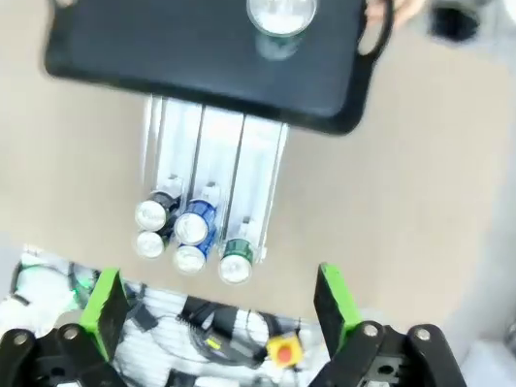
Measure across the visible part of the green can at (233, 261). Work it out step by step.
Real span ≈ 4.9 cm
Edges: (220, 261), (252, 261)
Span in pixels = 252 − 220 = 32 px
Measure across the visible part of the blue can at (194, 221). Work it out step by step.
Real span ≈ 4.9 cm
Edges: (182, 214), (209, 231)
Span in pixels = √((209 − 182)² + (231 − 214)²) = 32 px
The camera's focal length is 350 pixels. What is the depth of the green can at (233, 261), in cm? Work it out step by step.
Depth = focal length × real span ÷ span in pixels = 350 × 4.9 ÷ 32 = 53.6 cm
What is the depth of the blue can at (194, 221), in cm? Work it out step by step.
Depth = focal length × real span ÷ span in pixels = 350 × 4.9 ÷ 32 = 53.6 cm
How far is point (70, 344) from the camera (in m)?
0.085
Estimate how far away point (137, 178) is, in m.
0.678
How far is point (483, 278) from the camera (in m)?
1.514
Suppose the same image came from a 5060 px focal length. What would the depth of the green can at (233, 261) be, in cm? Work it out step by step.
Depth = focal length × real span ÷ span in pixels = 5060 × 4.9 ÷ 32 = 774.8 cm
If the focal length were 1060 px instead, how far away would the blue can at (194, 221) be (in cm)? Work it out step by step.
Depth = focal length × real span ÷ span in pixels = 1060 × 4.9 ÷ 32 = 162.3 cm
